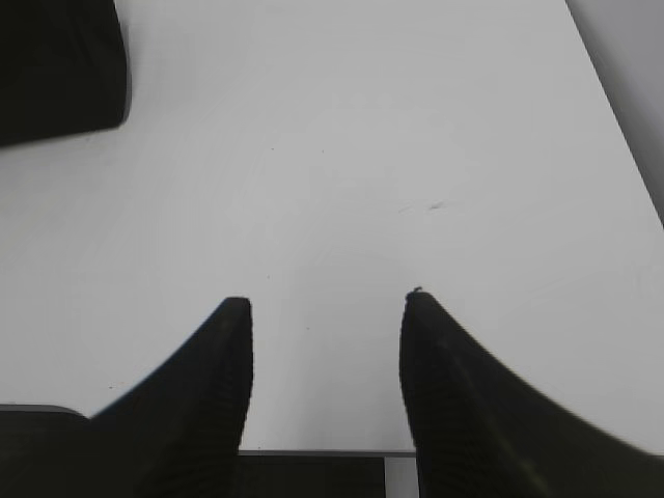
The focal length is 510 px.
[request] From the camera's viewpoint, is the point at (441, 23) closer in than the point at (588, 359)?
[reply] No.
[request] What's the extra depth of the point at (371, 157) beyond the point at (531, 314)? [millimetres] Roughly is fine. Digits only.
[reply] 71
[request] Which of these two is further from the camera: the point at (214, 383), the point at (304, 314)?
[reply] point at (304, 314)
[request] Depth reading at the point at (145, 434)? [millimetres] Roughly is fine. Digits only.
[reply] 67
